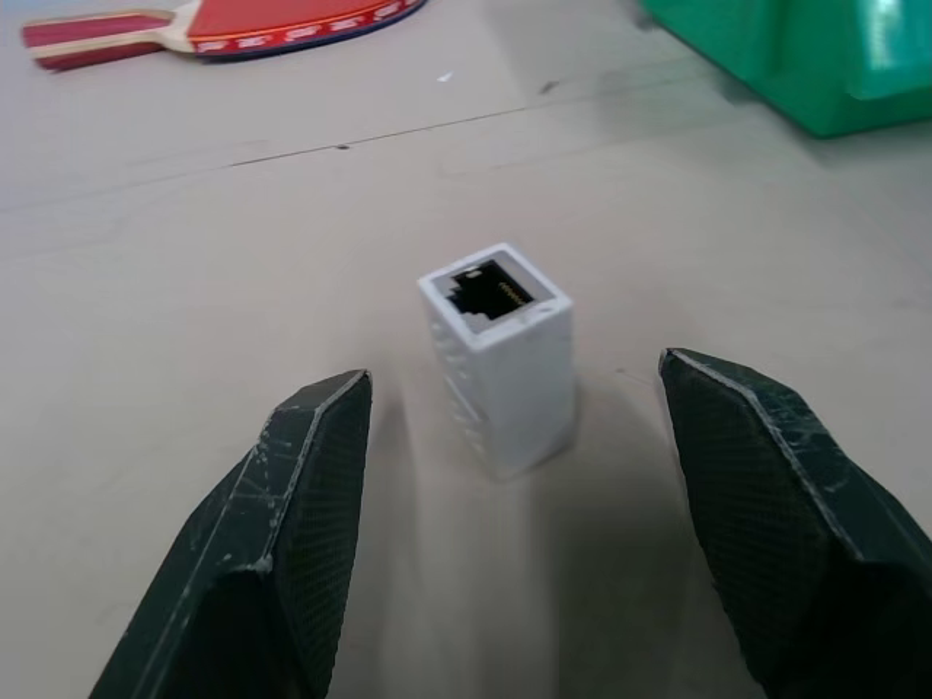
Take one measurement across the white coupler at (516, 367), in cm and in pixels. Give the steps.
True size ≈ 3.9 cm
Endpoints: (480, 251), (544, 458)
Size in the image = √((544 - 480)² + (458 - 251)²) = 217 px
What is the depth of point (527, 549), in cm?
9.4
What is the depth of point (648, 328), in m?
0.120
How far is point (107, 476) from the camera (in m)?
0.116
